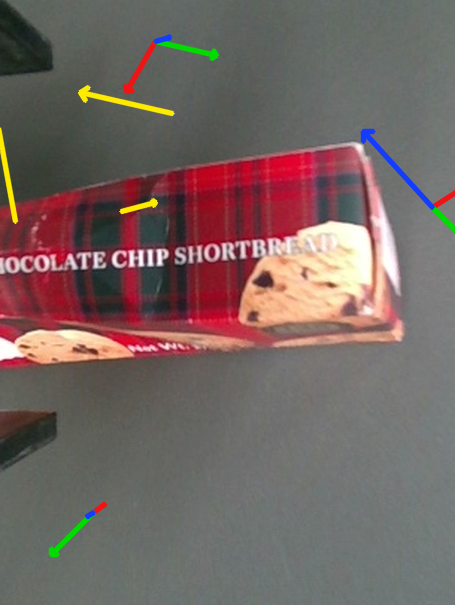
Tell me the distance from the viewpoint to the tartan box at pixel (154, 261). around 0.149 m
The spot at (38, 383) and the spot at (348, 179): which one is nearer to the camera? the spot at (348, 179)
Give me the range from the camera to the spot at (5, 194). around 0.266 m
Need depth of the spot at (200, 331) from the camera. around 0.162 m
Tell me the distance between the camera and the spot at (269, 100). around 0.230 m
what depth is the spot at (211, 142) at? around 0.237 m
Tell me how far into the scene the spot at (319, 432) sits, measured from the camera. around 0.215 m
